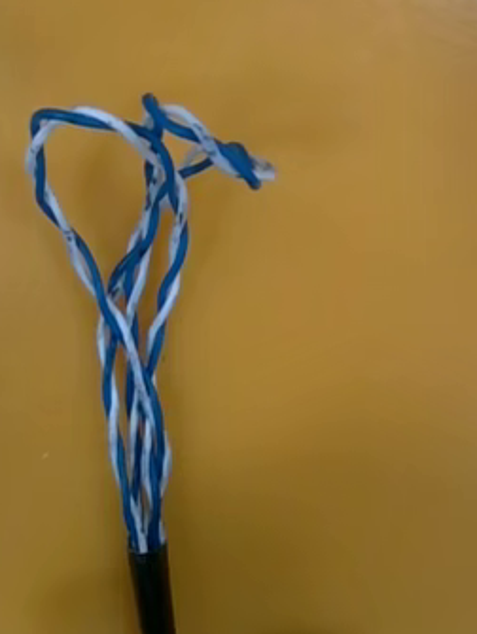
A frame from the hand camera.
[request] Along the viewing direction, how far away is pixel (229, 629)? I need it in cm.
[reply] About 11 centimeters.
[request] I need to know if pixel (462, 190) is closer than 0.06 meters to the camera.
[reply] No
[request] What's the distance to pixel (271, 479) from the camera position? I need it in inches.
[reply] Close to 4 inches.
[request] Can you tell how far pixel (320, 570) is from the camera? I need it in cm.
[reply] 11 centimeters or so.
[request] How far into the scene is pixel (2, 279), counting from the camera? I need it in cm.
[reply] It's about 10 centimeters away.
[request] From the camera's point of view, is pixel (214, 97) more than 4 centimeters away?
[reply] Yes
